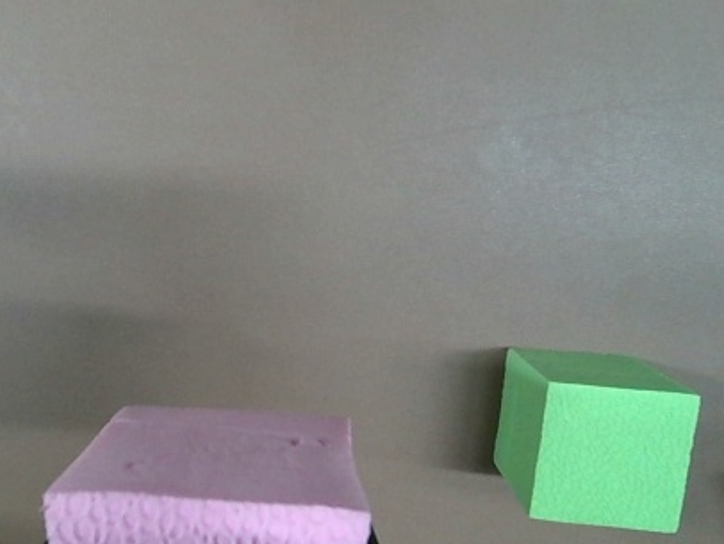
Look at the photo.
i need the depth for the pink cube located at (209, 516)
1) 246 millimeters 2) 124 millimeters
2) 124 millimeters
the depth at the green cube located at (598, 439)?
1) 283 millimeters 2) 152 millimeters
1) 283 millimeters
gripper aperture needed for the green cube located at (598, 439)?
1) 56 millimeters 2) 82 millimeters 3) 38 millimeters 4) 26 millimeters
2) 82 millimeters
